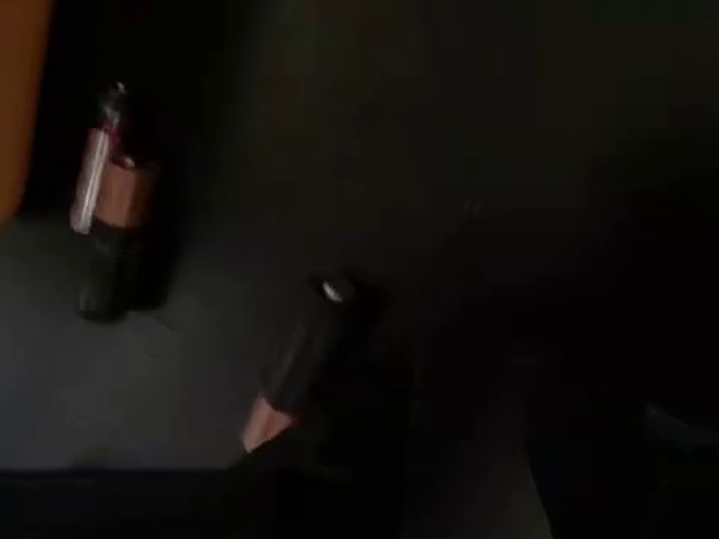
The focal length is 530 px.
(1) Assess if the point at (x=424, y=486) is at a larger distance from the camera than the point at (x=198, y=330). Answer in JSON.
Solution: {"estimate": false}
(2) I need to know if the point at (x=463, y=184) is closer than 0.3 metres to the camera. Answer in JSON.
Solution: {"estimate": true}
(3) The point at (x=197, y=101) — depth? (Unit: m) A rough figure will do. Answer in JSON.
Solution: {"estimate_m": 0.14}
(4) For the point at (x=555, y=94) and the point at (x=109, y=197), whose distance to the camera is larger? Answer in JSON.
Solution: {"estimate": "point at (x=109, y=197)"}
(5) Camera-to-point at (x=380, y=57) range? (Unit: m) A rough figure will do. Answer in JSON.
Solution: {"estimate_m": 0.11}
